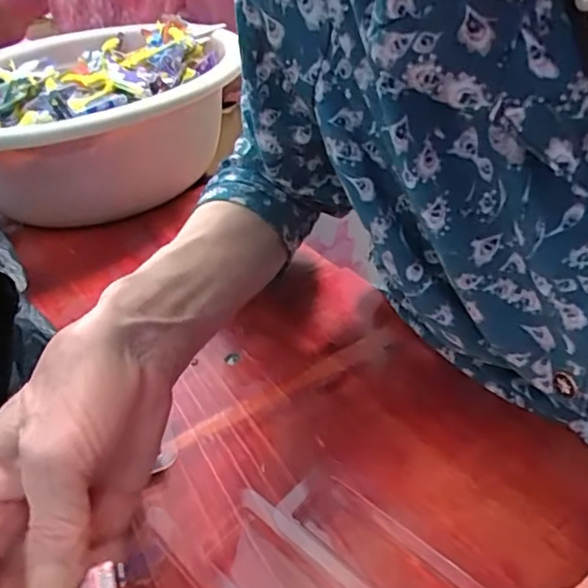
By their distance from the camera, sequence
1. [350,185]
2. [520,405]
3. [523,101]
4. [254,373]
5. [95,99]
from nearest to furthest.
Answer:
[523,101]
[350,185]
[520,405]
[254,373]
[95,99]

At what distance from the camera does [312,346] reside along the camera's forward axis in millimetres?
360

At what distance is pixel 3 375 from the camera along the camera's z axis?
0.280m

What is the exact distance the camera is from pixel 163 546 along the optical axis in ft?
0.840

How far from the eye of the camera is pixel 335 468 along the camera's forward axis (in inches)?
11.21

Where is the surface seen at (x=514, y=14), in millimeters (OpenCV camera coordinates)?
(66, -84, 172)

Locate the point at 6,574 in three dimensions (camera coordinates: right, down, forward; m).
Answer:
(-0.104, 0.101, 0.192)

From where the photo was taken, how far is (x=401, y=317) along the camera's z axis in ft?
1.229

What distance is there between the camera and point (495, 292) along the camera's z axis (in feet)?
0.803

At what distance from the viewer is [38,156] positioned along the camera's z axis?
446 millimetres

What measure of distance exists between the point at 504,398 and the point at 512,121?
0.180 meters

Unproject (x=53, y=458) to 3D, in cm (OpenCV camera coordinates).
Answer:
(-8.1, 5.5, 18.1)

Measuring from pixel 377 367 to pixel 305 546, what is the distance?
0.410ft

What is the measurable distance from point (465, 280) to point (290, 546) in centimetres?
14.4

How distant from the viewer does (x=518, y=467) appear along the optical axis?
0.281 metres

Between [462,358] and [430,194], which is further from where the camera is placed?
[462,358]

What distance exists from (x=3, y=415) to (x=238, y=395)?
6.18 inches

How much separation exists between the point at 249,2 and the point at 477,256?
150 millimetres

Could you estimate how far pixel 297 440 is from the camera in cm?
30.1

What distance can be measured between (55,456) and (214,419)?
0.141 meters

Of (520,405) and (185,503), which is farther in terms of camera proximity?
(520,405)

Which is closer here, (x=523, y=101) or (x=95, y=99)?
(x=523, y=101)

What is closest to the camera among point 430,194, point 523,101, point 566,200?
point 523,101
